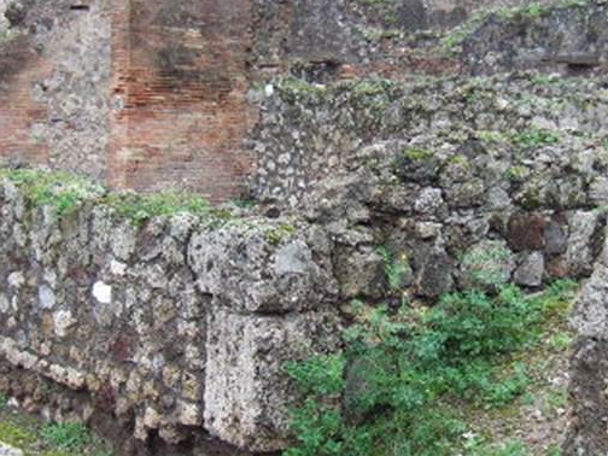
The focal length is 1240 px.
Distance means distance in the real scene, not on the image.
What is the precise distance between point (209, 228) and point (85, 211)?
1.06 m

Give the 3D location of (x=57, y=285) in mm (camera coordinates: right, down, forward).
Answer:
(-1162, 273, 5938)

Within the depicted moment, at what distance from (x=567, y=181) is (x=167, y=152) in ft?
28.8

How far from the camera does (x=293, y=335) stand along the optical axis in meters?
4.69

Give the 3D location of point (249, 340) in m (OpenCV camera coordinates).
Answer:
(-0.20, 0.42, 4.65)

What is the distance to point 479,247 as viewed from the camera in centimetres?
525

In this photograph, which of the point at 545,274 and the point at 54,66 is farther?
the point at 54,66

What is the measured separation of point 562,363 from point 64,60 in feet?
43.2

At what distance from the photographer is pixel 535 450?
423cm

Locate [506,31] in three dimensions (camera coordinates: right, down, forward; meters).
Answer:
(2.32, -2.25, 14.21)

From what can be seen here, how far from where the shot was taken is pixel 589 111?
31.4 ft

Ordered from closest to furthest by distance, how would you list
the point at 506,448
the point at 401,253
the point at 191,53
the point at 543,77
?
1. the point at 506,448
2. the point at 401,253
3. the point at 543,77
4. the point at 191,53

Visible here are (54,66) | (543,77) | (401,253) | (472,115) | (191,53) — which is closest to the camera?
(401,253)

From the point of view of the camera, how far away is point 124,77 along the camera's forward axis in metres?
13.6

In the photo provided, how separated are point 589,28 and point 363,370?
9737 mm

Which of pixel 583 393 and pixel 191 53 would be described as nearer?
pixel 583 393

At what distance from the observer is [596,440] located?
3.23 m

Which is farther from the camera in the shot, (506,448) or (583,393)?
(506,448)

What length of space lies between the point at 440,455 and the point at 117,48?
9.98 meters

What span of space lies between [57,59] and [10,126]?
3.57 feet

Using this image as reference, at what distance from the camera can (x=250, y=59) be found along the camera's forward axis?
13.9 meters

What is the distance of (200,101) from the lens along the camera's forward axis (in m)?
14.0

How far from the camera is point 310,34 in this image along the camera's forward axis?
15.2m
